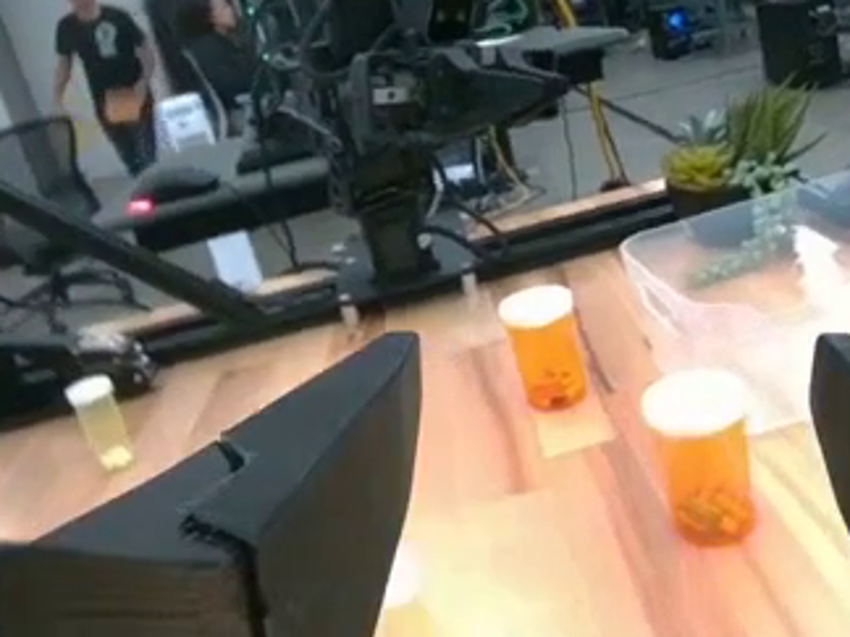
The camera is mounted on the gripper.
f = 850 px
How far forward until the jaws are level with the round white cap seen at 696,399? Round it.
23 centimetres
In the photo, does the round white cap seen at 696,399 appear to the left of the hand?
nope
